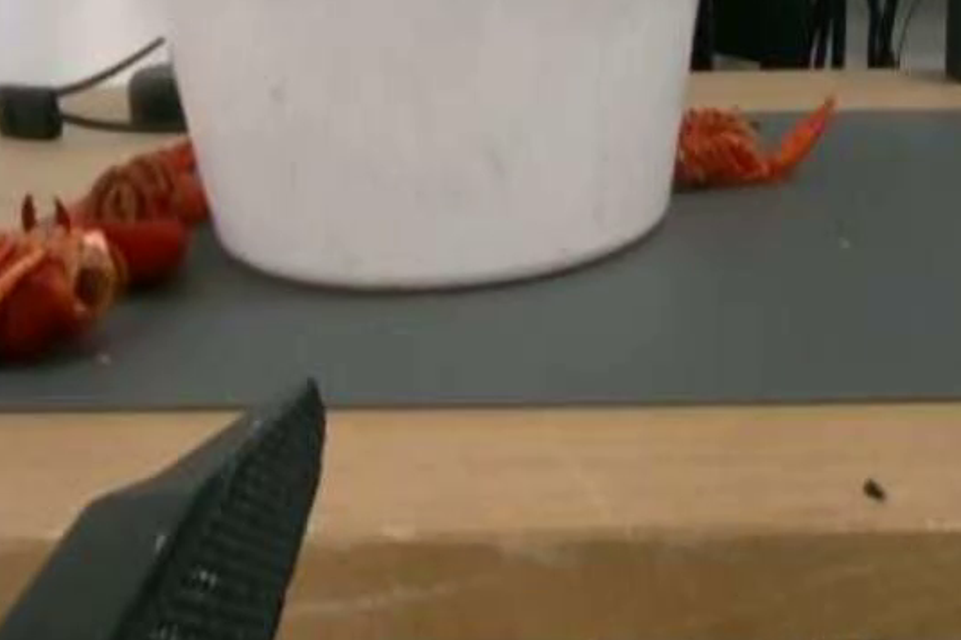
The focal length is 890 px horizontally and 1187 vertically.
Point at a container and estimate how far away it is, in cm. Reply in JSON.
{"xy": [432, 99], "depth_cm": 26.8}
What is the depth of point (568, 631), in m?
0.181
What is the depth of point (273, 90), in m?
0.272
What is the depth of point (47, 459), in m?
0.208
